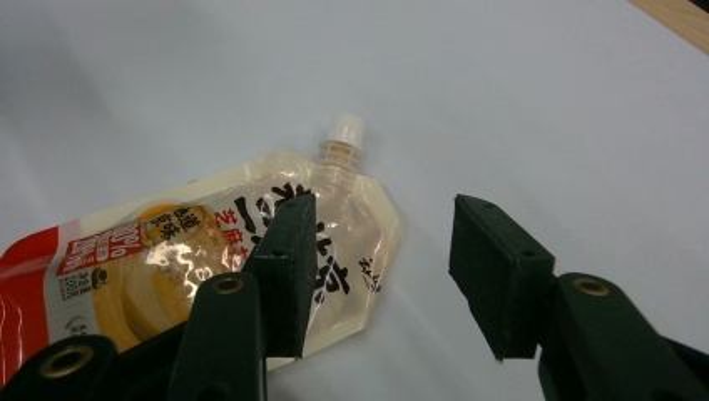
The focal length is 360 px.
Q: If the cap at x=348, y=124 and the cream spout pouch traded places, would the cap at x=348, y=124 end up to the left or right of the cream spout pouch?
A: left
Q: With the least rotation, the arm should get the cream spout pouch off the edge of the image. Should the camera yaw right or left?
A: right
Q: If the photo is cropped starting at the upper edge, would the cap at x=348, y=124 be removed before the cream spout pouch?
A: yes
